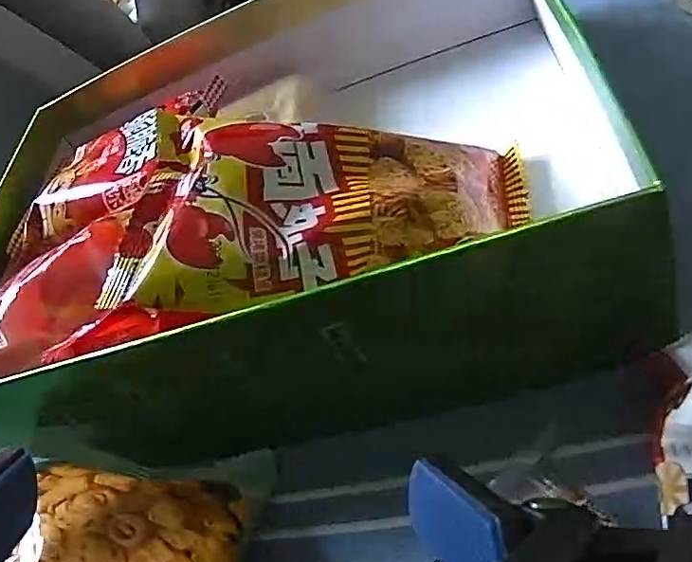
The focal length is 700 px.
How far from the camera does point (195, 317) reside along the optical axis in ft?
0.656

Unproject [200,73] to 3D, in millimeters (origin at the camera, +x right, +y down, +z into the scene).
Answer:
(-71, -105, 338)

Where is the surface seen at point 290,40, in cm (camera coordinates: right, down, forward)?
(-2.4, -11.6, 32.5)

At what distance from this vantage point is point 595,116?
0.739 ft

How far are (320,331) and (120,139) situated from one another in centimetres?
17.9

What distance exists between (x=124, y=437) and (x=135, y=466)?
0.069 ft

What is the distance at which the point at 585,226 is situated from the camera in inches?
6.08

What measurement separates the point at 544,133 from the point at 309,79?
0.126 meters

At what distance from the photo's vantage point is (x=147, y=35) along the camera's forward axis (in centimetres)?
73.6

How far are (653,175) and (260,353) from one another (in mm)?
112

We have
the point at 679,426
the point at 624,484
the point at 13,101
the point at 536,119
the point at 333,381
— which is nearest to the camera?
the point at 679,426

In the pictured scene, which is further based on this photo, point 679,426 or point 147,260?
point 147,260

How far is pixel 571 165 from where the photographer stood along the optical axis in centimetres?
25.4

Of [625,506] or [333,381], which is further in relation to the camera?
[333,381]

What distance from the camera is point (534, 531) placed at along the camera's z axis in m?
0.086

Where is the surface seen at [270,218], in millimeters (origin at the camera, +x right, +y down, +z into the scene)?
(-22, -19, 208)

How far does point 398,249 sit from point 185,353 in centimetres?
6.7

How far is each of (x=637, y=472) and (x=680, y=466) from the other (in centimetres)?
2.4

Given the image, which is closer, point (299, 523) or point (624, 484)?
point (624, 484)

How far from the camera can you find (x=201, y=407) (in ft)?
0.701

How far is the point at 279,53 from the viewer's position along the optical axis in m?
0.330

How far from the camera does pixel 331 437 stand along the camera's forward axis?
22.6 cm

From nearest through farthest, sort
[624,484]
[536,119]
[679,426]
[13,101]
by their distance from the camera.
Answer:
[679,426] → [624,484] → [536,119] → [13,101]
